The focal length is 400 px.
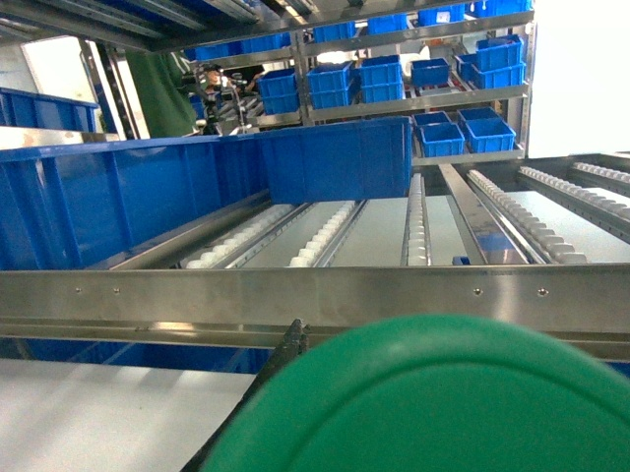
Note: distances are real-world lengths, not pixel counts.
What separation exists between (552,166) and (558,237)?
70.5 cm

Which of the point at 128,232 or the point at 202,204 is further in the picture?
the point at 202,204

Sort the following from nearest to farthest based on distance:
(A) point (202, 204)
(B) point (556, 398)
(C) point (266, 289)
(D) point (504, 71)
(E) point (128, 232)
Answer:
(B) point (556, 398) < (C) point (266, 289) < (E) point (128, 232) < (A) point (202, 204) < (D) point (504, 71)

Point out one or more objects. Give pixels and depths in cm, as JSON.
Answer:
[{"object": "shelf crossbar", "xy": [296, 296], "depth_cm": 41.9}, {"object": "green button", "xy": [443, 403], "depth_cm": 5.6}]

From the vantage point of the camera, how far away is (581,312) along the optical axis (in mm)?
351

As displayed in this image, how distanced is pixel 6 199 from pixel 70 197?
0.213 ft

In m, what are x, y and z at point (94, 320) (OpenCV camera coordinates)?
(-0.302, 0.102, 0.517)

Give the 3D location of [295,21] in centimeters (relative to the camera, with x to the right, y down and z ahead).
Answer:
(-6.4, -51.5, 91.2)

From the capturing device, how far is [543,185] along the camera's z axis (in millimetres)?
968

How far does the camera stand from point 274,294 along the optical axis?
425 mm

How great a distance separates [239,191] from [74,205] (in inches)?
19.11

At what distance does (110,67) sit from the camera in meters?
0.948

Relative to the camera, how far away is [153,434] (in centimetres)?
47.0

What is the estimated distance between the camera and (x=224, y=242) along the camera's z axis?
0.629 meters

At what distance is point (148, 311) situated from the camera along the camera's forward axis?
486 millimetres

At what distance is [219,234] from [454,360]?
652 mm

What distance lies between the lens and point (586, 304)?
347mm

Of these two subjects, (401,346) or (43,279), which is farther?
(43,279)
